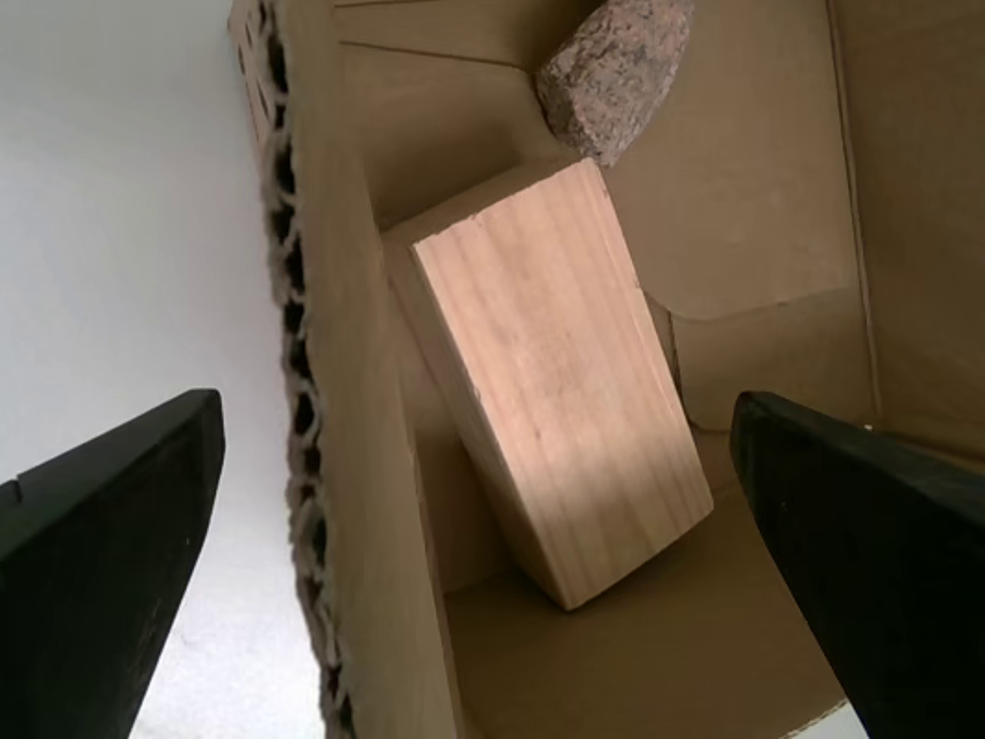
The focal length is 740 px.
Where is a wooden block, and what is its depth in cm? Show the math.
Position in the image: (514, 278)
Edge pixels: (458, 427), (657, 337)
Size in pixels = sqrt((657 - 458)^2 + (427 - 337)^2) = 218 px
Actual size: about 6.3 cm
Distance = focal length * actual size / size in pixels = 740 * 6.3 / 218 = 21.4 cm
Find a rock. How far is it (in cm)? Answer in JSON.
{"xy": [605, 84], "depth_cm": 22.3}
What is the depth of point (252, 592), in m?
0.226
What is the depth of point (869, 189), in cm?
28.4
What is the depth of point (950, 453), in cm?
27.5
